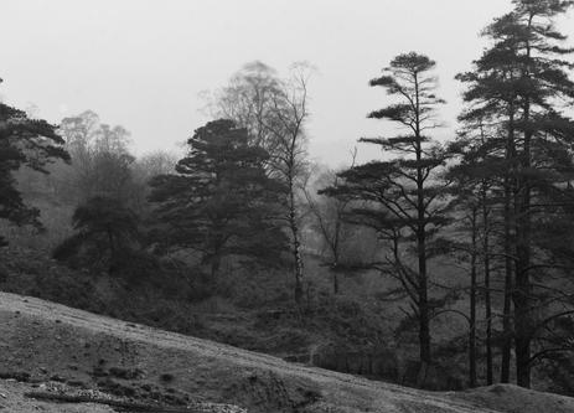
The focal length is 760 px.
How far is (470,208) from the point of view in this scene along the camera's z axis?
3086 cm

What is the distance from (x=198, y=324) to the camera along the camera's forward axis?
3625 centimetres

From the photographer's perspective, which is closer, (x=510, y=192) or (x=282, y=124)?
(x=510, y=192)

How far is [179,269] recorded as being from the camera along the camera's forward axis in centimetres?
4158

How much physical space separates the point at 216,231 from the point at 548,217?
18.7 metres

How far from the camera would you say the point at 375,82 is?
30.3m

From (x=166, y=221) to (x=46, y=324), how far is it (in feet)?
64.1

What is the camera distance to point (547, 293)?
28.7m

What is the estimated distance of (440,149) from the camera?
31.0 meters

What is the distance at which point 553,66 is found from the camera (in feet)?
92.5

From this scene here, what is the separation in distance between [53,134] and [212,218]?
892 centimetres

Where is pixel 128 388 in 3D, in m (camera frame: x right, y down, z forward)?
(-3.99, 4.61, 19.64)

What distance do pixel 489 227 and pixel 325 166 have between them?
163ft

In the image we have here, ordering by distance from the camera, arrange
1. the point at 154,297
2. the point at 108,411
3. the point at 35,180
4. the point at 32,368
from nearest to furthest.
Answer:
the point at 108,411 < the point at 32,368 < the point at 154,297 < the point at 35,180

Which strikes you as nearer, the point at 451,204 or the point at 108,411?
the point at 108,411

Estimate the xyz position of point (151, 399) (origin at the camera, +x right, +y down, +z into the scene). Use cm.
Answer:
(-330, 476, 1903)

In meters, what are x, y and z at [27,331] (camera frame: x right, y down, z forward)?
(-7.21, 3.50, 21.96)

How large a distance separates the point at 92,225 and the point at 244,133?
31.9 feet

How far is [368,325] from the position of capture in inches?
1581

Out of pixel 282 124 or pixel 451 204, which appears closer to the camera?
pixel 451 204

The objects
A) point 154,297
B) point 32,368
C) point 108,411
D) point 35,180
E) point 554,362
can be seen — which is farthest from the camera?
point 35,180

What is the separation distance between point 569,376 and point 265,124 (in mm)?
25514

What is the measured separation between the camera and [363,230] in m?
58.0
